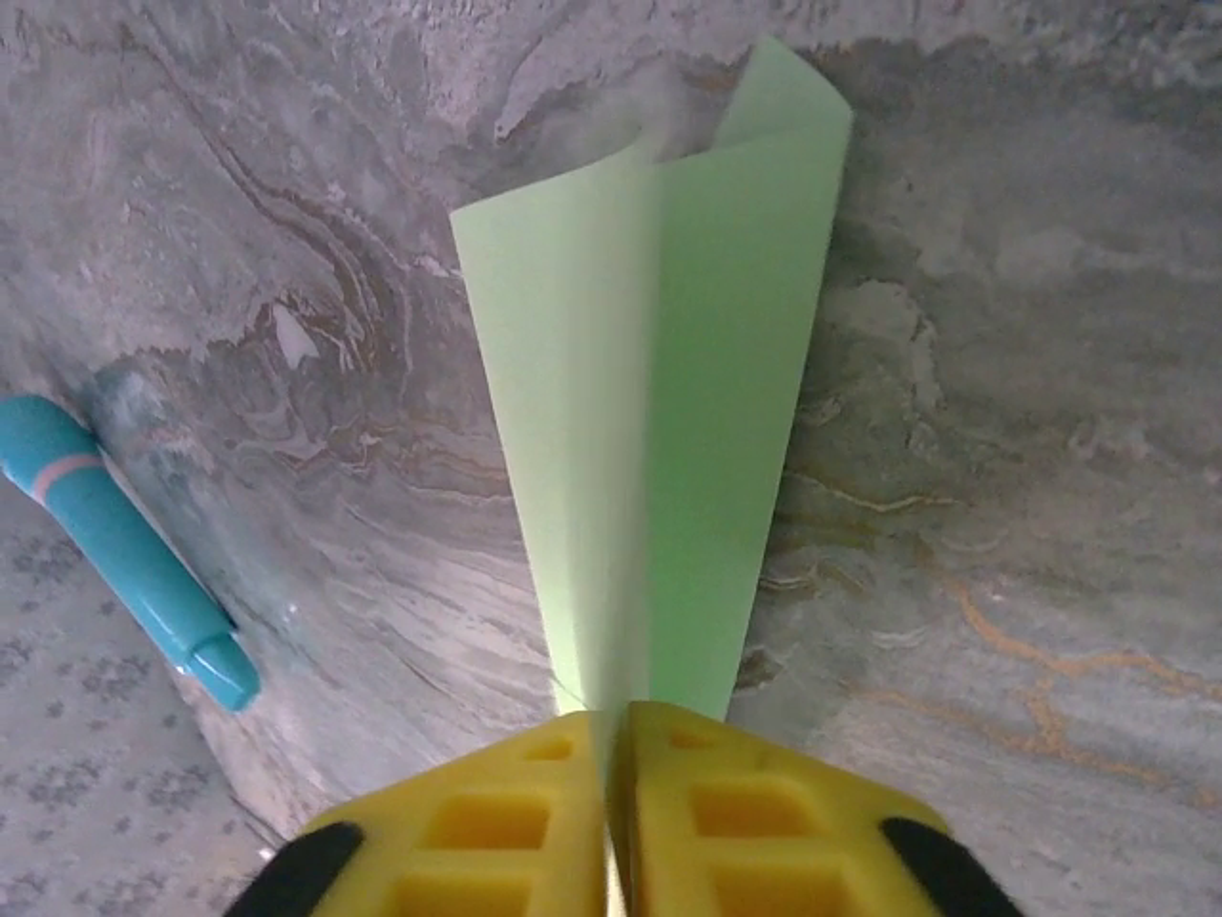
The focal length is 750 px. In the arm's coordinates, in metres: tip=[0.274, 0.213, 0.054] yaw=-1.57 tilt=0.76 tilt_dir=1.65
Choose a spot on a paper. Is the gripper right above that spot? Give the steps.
Paper: pixel (642, 295)
Going straight down, the gripper lands at: (793, 590)
Error right in the picture ≈ -0.026 m
Error up in the picture ≈ 0.045 m
Picture right, in the arm's axes = (cos(yaw), sin(yaw)) = (cos(-1.57), sin(-1.57)) = (0.001, -1.000)
Picture up, in the arm's axes = (-sin(yaw), cos(yaw)) = (1.000, 0.001)
Move = error right · picture right + error up · picture up = -0.026 · (0.001, -1.000) + 0.045 · (1.000, 0.001) = (0.045, 0.026) m
Target = tip + move = (0.274, 0.213) + (0.045, 0.026) = (0.319, 0.239) m
Length of the move = √(0.045² + 0.026²) = 0.052 m
Lined up (within 0.02 m)? 0.052 ≥ 0.02, so no
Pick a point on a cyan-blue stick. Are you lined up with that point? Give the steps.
Cyan-blue stick: pixel (48, 453)
Going straight down, the gripper lands at: (793, 590)
Error right in the picture ≈ -0.433 m
Error up in the picture ≈ -0.109 m (as if seen from straight overhead; perspective puts the point's pixel above the landing spot)
Picture right, in the arm's axes = (cos(yaw), sin(yaw)) = (cos(-1.57), sin(-1.57)) = (0.001, -1.000)
Picture up, in the arm's axes = (-sin(yaw), cos(yaw)) = (1.000, 0.001)
Move = error right · picture right + error up · picture up = -0.433 · (0.001, -1.000) + (-0.109) · (1.000, 0.001) = (-0.109, 0.433) m
Target = tip + move = (0.274, 0.213) + (-0.109, 0.433) = (0.165, 0.646) m
Length of the move = √((-0.109)² + 0.433²) = 0.447 m
Lined up (within 0.02 m)? 0.447 ≥ 0.02, so no
